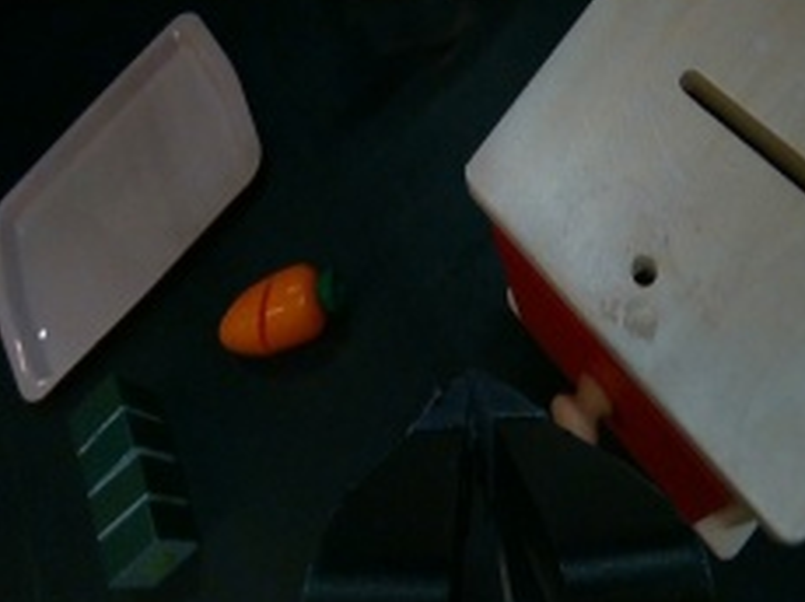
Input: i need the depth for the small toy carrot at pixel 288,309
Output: 32.2cm
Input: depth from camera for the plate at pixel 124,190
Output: 41.5cm
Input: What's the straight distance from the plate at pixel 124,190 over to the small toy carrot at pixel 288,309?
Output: 19.3cm
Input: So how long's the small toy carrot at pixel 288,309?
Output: 7.8cm
